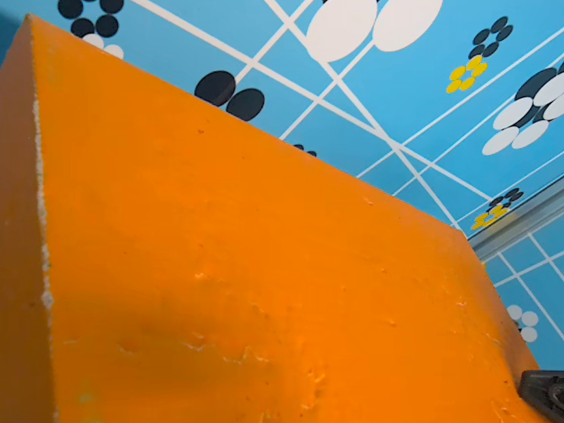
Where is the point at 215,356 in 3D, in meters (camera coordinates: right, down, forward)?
(-0.019, 0.039, 0.126)

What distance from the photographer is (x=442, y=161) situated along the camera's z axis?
0.578 meters

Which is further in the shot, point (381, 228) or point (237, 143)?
point (381, 228)

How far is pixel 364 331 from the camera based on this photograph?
19.9cm

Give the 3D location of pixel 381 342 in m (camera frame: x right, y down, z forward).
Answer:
(0.040, 0.053, 0.203)

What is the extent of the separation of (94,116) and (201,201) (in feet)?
0.148

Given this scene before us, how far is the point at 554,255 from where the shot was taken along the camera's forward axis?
771mm

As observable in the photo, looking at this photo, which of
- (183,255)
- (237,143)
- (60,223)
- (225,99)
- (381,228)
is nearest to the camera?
(60,223)

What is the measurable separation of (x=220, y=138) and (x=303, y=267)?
0.201ft

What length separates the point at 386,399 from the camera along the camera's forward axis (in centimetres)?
18.2

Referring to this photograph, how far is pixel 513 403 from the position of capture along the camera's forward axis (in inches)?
10.74

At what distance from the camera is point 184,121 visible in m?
0.183

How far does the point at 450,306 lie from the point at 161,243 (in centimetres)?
20.2

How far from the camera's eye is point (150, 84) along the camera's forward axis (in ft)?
0.582

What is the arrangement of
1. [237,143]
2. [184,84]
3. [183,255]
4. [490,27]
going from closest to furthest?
[183,255] < [237,143] < [184,84] < [490,27]

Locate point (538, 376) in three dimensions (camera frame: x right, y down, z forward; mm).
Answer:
(142, 91, 288)

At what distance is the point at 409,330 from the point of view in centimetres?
23.0

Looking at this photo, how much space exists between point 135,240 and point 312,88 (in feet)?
0.967

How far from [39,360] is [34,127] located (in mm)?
65

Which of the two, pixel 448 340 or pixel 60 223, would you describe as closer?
pixel 60 223

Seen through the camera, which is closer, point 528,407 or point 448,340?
point 448,340

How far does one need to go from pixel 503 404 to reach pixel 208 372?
202 mm

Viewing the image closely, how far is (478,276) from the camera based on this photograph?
0.356m
